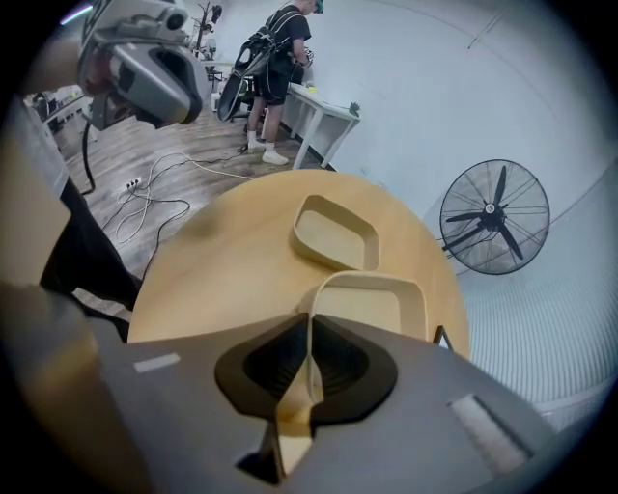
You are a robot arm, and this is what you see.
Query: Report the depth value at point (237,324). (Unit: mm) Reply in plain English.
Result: Roughly 162 mm from the viewpoint.
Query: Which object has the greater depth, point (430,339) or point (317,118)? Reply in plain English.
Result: Point (317,118).
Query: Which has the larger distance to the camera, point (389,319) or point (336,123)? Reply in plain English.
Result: I'd go with point (336,123).
